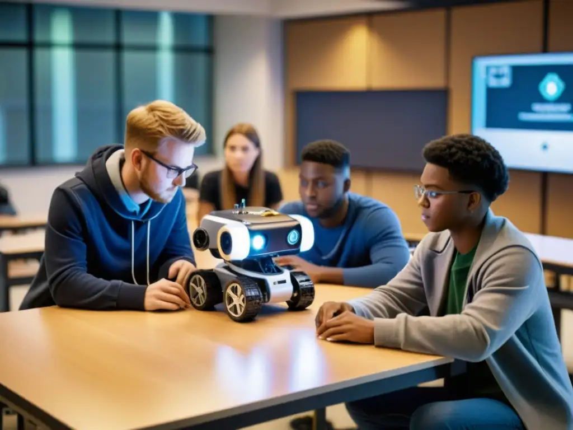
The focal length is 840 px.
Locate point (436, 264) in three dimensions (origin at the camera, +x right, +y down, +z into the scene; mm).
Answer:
(427, 141, 2385)

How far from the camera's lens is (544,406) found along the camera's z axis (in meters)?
2.12

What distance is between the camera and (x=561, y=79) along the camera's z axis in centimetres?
648

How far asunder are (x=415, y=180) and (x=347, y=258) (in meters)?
4.72

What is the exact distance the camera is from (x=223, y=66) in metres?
9.61

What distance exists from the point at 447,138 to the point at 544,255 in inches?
74.0

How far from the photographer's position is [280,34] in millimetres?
9133

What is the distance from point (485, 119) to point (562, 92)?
31.0 inches

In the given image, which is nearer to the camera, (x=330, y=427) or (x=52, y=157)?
(x=330, y=427)

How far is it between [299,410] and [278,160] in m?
7.38

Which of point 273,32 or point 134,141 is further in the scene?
point 273,32

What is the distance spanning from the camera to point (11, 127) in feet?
28.6

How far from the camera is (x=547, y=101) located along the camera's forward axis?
661cm

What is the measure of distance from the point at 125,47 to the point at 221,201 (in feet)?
16.4

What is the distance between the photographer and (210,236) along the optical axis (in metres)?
2.46

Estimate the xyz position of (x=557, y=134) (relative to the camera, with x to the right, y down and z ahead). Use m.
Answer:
(2.12, -0.63, 6.57)

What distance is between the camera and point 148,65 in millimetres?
9461

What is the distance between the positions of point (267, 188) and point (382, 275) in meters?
1.90

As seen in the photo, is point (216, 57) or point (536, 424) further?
point (216, 57)

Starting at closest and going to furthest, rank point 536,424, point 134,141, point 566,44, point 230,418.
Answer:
point 230,418, point 536,424, point 134,141, point 566,44

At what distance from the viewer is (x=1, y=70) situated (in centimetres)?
848

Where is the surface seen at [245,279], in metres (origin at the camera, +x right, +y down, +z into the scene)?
(-0.12, 0.19, 2.42)

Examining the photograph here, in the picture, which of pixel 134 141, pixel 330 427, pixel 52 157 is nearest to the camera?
pixel 134 141
